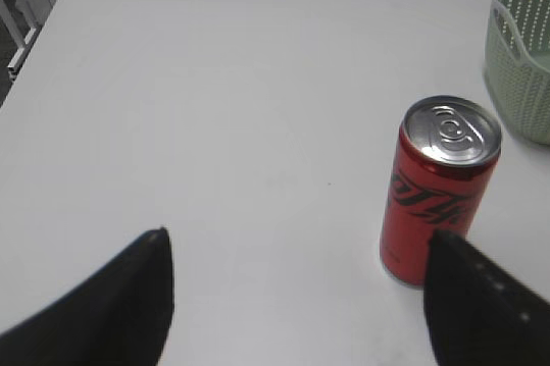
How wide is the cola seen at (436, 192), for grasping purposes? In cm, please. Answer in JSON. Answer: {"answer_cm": 5.2}
